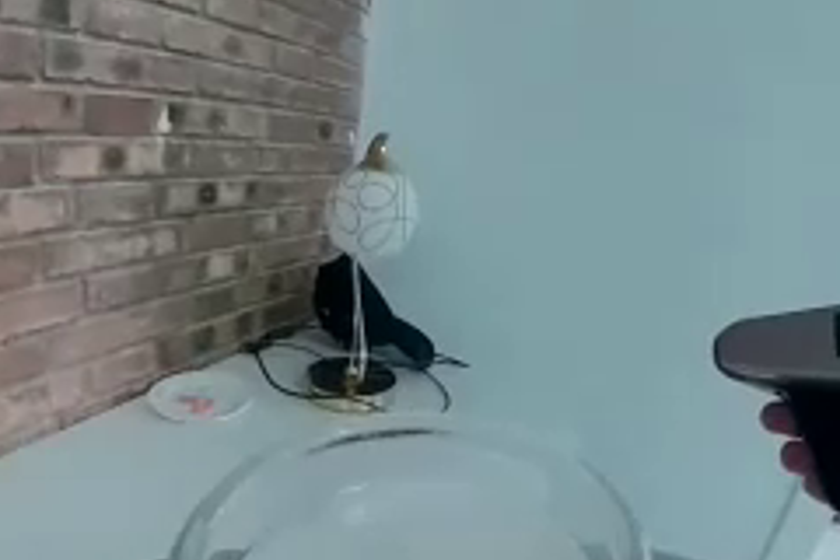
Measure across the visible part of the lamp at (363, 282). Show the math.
Physical span: about 39.9 cm
Edge pixels: (351, 397), (380, 133)
Span in pixels = sqrt((380 - 351)^2 + (397 - 133)^2) = 266 px
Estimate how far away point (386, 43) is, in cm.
106.7
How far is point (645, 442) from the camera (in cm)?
101.2
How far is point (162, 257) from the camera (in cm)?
72.8
